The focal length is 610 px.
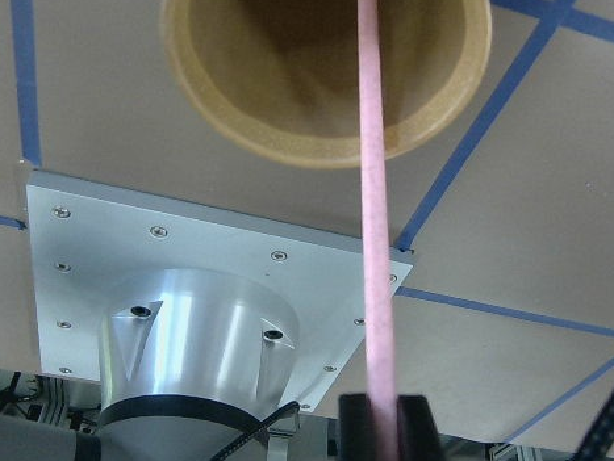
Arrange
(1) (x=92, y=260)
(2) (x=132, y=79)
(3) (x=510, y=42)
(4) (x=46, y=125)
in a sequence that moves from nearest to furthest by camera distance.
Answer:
(3) (x=510, y=42), (2) (x=132, y=79), (4) (x=46, y=125), (1) (x=92, y=260)

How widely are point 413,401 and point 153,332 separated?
31.0cm

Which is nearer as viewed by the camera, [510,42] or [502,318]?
[510,42]

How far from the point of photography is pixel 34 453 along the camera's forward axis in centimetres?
33.1

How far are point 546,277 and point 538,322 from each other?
6.3 cm

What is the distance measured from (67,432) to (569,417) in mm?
484

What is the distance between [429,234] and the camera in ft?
1.316

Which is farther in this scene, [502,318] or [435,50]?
[502,318]

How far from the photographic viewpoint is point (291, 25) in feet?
0.714

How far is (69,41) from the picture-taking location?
302mm

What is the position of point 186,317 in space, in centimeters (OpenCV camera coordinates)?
(-8.2, 5.9, 42.3)

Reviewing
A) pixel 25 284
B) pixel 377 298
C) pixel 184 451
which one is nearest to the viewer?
pixel 377 298

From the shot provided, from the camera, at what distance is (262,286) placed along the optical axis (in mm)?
443

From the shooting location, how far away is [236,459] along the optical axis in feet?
1.255

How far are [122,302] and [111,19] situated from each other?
0.226m

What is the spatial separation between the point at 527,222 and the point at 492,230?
2.3 centimetres

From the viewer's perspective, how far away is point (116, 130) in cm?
34.6

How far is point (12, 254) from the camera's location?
441 millimetres

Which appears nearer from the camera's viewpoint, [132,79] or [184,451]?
[132,79]

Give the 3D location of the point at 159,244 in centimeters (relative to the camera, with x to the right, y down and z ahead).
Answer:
(-9.7, 0.9, 40.9)

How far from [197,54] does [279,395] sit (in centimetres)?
32.5

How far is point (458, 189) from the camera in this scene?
14.44 inches

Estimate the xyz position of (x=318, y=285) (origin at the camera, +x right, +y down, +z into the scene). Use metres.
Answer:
(0.009, 0.039, 0.436)
